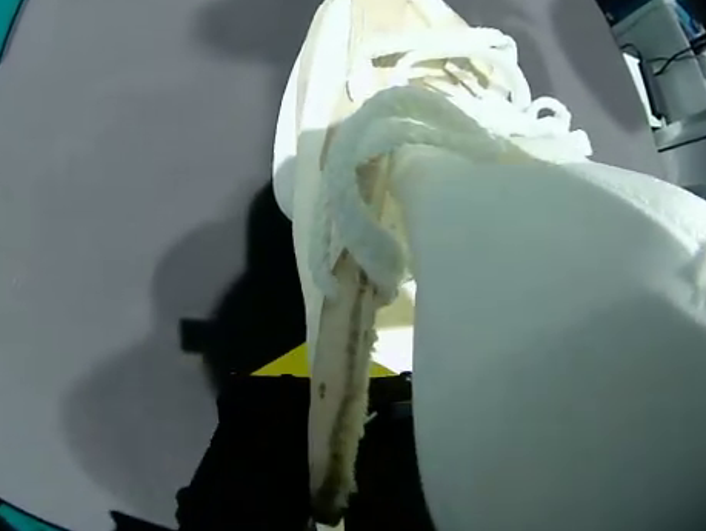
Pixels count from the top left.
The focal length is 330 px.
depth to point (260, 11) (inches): 5.6
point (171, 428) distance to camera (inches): 5.6
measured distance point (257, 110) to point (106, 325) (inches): 5.5
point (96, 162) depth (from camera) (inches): 5.1
